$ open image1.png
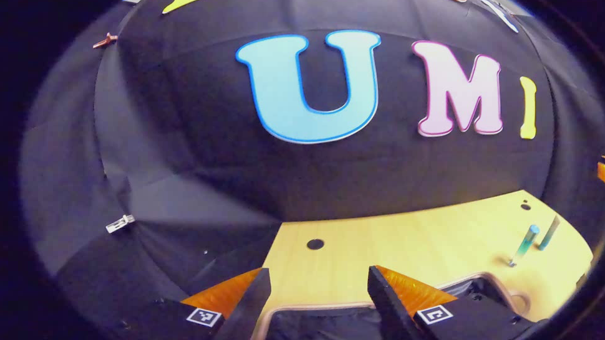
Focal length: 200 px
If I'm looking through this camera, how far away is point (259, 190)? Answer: 60.7 centimeters
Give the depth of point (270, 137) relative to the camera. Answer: 50.4 centimeters
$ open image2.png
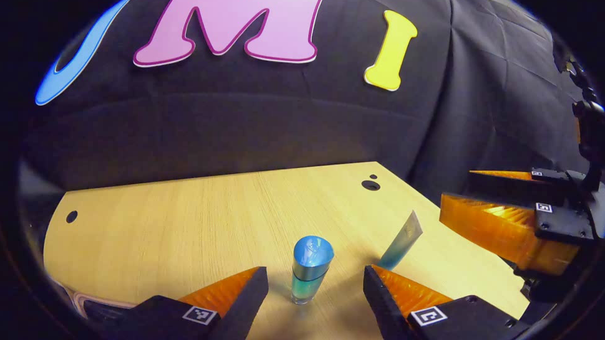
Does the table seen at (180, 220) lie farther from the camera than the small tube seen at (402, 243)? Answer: yes
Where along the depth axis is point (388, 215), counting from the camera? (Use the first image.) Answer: 63.0 centimeters
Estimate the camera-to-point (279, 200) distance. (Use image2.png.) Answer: 43.9 centimeters
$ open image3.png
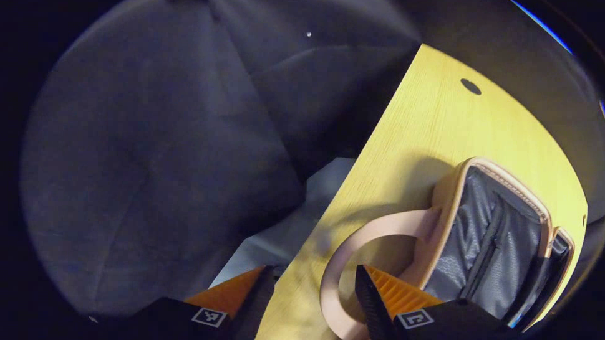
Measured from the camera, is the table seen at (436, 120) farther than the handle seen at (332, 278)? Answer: yes
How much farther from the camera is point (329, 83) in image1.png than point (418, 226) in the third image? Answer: 27.5 centimeters
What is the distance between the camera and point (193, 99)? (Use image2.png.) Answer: 33.6 centimeters
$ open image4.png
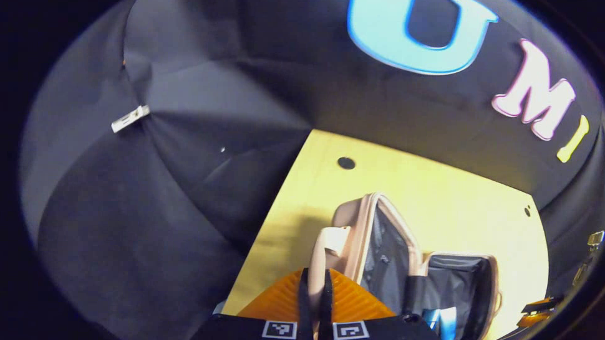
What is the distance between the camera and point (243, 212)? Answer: 57.9 centimeters
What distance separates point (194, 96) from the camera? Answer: 46.2 centimeters
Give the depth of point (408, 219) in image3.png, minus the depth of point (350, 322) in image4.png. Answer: 9.4 centimeters
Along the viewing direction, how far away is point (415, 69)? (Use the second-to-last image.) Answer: 32.2 centimeters
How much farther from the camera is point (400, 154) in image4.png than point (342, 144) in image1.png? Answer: 13.3 centimeters
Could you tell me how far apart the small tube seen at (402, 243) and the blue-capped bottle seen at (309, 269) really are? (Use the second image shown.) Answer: 16.4 centimeters
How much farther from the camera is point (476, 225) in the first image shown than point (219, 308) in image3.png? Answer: 36.4 centimeters
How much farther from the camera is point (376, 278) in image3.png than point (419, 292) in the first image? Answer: 3.0 centimeters
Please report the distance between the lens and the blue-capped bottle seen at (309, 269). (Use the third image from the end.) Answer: 15.0 centimeters
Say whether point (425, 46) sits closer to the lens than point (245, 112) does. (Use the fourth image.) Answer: yes
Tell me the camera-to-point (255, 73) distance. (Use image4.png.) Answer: 50.4 centimeters
